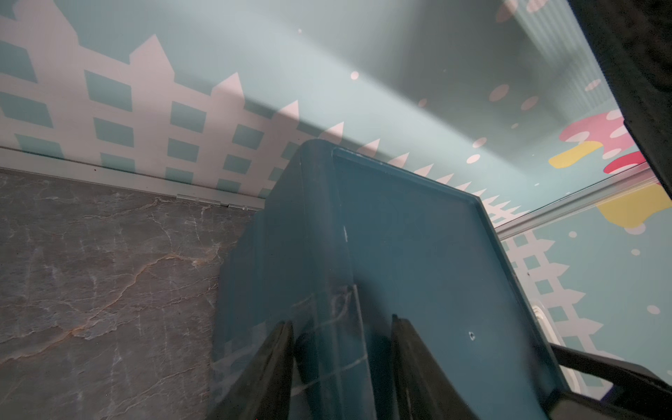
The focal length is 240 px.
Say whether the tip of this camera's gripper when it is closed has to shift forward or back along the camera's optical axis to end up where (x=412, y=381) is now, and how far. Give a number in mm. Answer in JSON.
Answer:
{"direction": "back", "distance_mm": 30}

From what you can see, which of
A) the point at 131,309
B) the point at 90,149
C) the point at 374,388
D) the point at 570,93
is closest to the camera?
the point at 374,388

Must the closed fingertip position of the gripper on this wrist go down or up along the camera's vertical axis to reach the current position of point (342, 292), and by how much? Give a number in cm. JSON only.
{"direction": "up", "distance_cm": 1.9}

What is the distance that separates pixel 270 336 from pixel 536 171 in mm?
560

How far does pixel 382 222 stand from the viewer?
13.1 cm

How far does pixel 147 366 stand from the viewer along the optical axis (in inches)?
8.20

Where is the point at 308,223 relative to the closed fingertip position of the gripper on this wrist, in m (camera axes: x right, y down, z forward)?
(-0.013, -0.042, 0.008)

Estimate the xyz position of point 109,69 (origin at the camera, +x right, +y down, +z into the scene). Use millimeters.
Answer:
(-192, -105, 195)

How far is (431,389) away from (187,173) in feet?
1.122

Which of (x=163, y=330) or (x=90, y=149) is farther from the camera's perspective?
(x=90, y=149)

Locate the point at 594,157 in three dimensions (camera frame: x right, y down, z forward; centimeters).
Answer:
(48.6, -8.2, 44.6)

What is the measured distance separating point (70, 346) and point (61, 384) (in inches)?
0.94

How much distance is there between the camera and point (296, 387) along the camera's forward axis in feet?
0.282

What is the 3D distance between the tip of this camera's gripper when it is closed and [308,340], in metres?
0.015

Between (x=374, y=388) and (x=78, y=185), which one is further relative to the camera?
(x=78, y=185)

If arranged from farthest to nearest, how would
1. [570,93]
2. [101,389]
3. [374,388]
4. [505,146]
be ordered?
1. [505,146]
2. [570,93]
3. [101,389]
4. [374,388]

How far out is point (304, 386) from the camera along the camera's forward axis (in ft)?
0.271

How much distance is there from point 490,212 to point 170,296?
660 millimetres

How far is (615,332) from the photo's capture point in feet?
1.622

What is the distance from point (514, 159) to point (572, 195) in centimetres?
30.5

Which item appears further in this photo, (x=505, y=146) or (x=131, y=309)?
(x=505, y=146)

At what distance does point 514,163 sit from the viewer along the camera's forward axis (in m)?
0.421

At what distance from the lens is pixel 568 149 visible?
412mm

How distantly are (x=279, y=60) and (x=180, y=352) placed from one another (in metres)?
0.274

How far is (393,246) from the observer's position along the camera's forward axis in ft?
0.417

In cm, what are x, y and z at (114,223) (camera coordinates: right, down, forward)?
(-23.0, 1.9, 24.0)

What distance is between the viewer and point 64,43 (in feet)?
0.578
